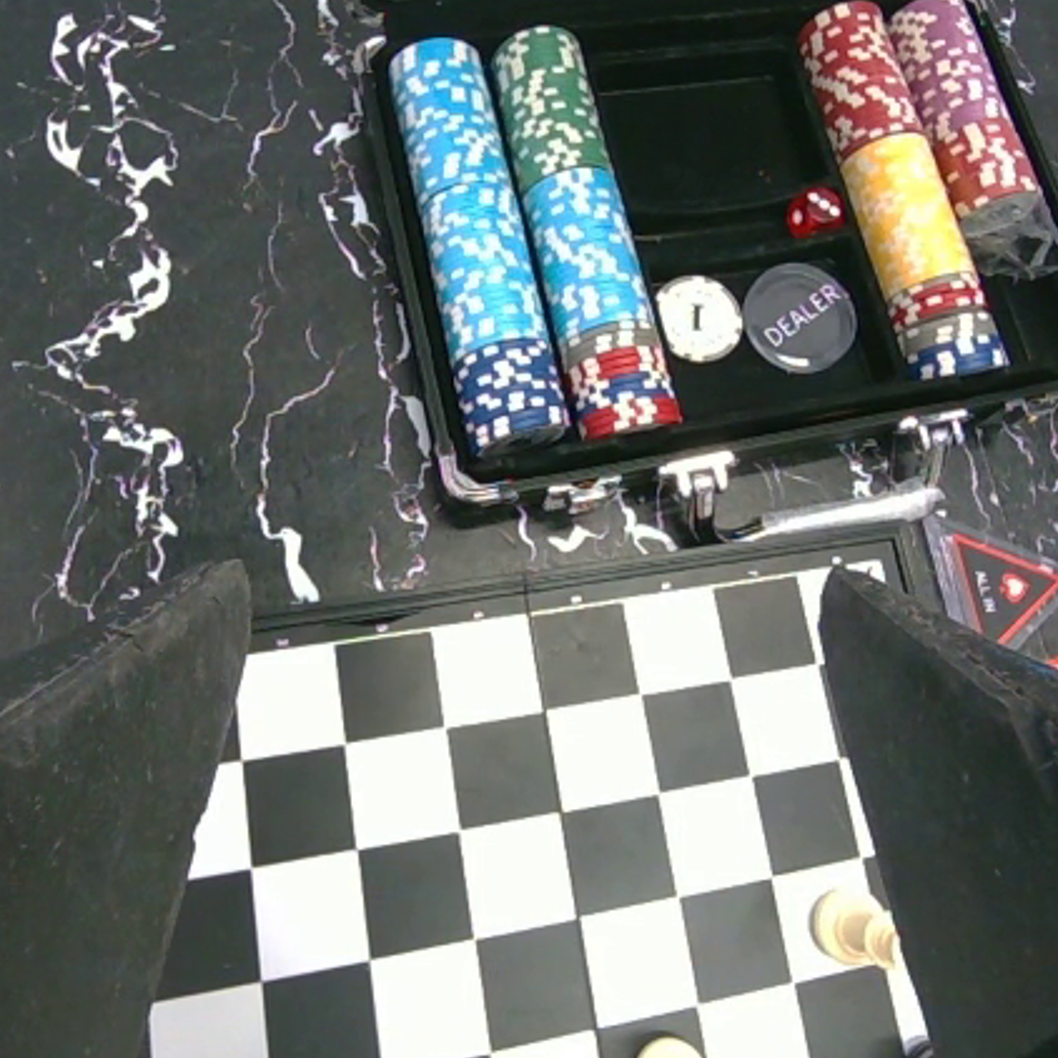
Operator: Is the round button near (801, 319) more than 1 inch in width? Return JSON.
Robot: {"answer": true}
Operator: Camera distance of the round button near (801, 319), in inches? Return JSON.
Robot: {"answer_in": 16.8}
